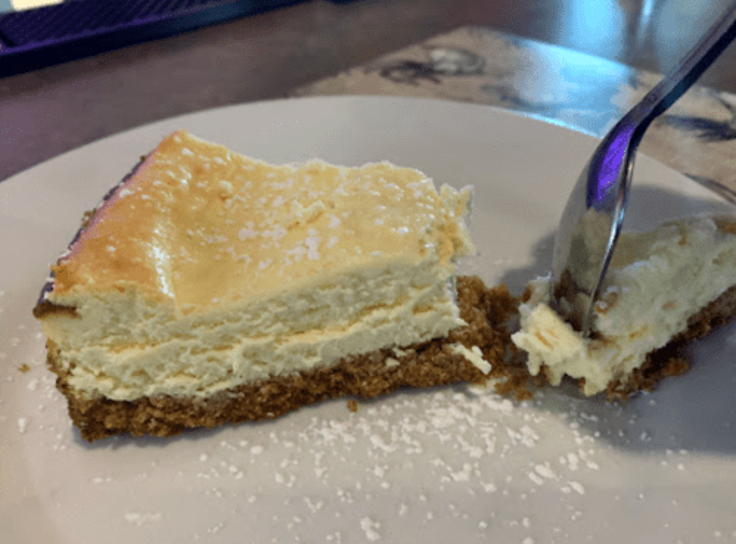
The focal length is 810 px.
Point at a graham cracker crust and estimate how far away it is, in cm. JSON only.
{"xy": [313, 384], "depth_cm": 16.2}
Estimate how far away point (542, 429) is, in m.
0.155
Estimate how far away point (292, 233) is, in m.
0.157
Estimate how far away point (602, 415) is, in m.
0.156
